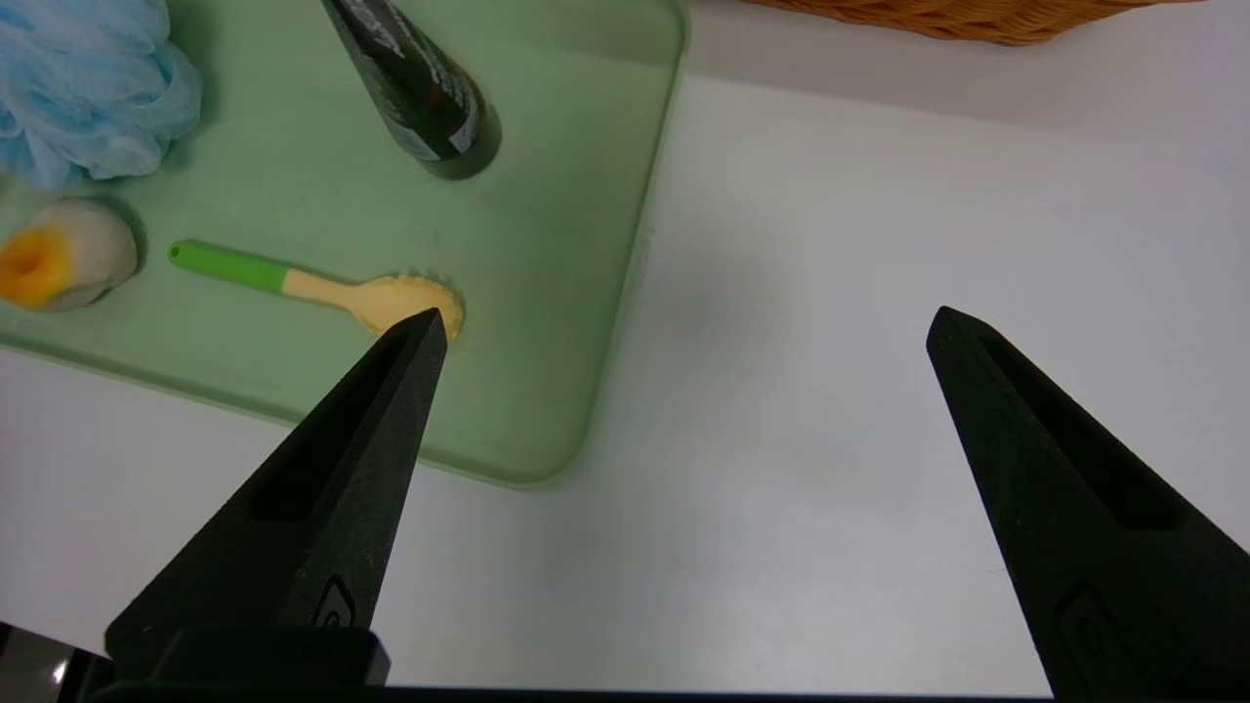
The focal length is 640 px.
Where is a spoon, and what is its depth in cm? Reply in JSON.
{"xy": [384, 301], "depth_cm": 32.3}
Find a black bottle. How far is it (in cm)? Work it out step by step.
Position in the image: (440, 118)
Edge pixels: (375, 102), (447, 57)
Span in the image = √((447 − 375)² + (102 − 57)²) = 85 px
Actual span ≈ 3.7 cm
Distance from the camera = focal length × actual span ÷ span in the image = 640 × 3.7 ÷ 85 = 27.9 cm
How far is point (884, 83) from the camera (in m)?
0.320
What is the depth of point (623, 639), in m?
0.300
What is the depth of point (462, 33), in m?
0.348
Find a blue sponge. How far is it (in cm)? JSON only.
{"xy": [102, 86], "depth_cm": 29.1}
